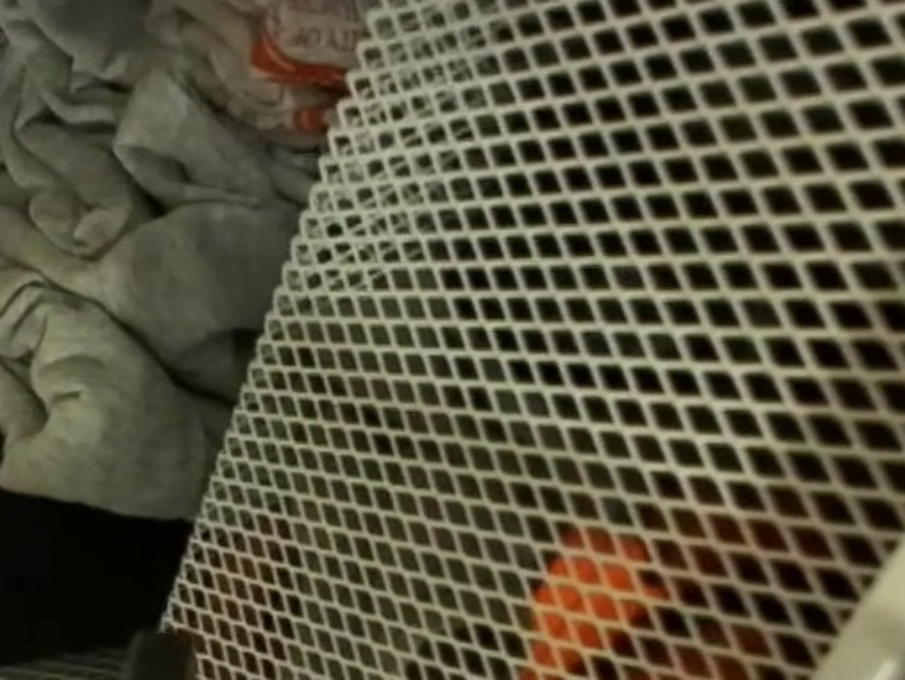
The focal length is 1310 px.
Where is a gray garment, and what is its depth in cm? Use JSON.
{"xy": [118, 203], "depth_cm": 35.7}
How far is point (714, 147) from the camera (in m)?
0.17
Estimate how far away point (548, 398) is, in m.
0.19
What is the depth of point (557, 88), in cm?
19.3
